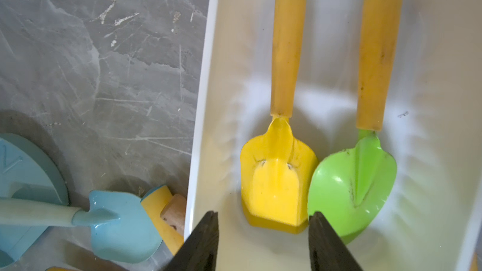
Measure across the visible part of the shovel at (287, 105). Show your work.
Physical size ≈ 17.4 cm
Edges: (266, 227), (304, 14)
Size in pixels = √((304 − 266)² + (227 − 14)²) = 216 px
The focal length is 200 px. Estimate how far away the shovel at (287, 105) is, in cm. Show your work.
Distance = focal length × physical size ÷ size in pixels = 200 × 17.4 ÷ 216 = 16.1 cm
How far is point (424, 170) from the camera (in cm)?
14.1
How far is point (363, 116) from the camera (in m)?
0.14
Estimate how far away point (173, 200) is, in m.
0.18
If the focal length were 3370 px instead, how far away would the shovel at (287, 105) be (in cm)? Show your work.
Distance = focal length × physical size ÷ size in pixels = 3370 × 17.4 ÷ 216 = 271.5 cm
